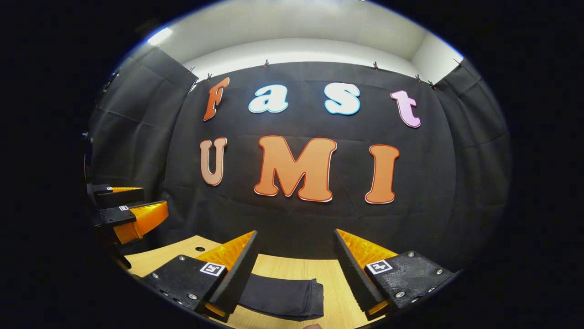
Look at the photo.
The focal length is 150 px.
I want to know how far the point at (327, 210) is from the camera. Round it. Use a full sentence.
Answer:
The range from the camera to the point at (327, 210) is 59 centimeters.
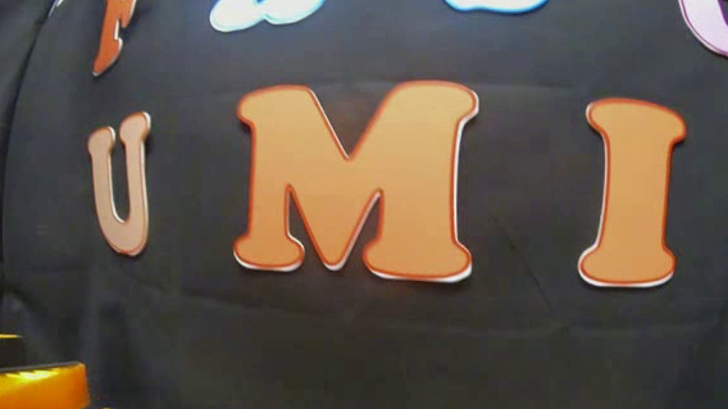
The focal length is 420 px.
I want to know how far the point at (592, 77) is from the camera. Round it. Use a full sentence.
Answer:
The range from the camera to the point at (592, 77) is 49 centimeters.
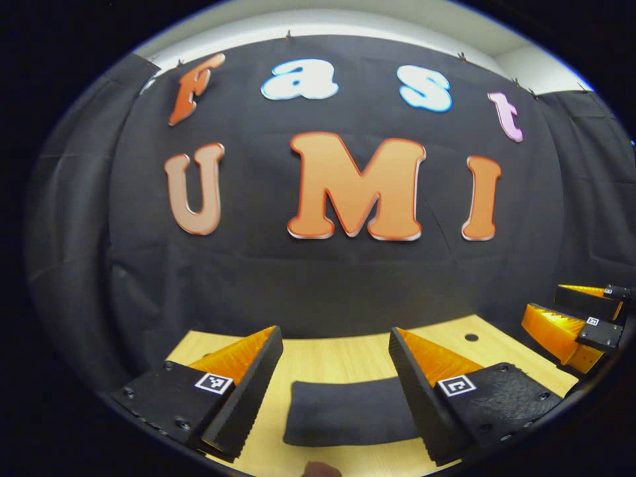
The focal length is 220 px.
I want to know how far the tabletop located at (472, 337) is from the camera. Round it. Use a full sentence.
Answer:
The range from the camera to the tabletop located at (472, 337) is 52 centimeters.
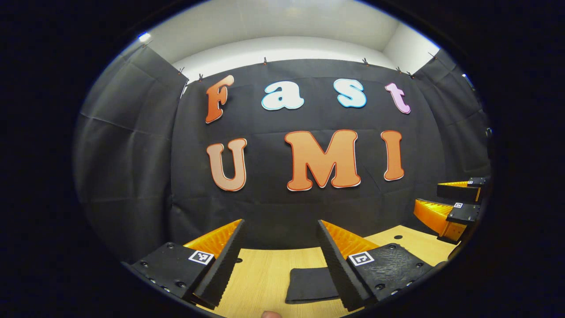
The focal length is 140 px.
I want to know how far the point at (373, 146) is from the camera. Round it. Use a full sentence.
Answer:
The range from the camera to the point at (373, 146) is 66 centimeters.
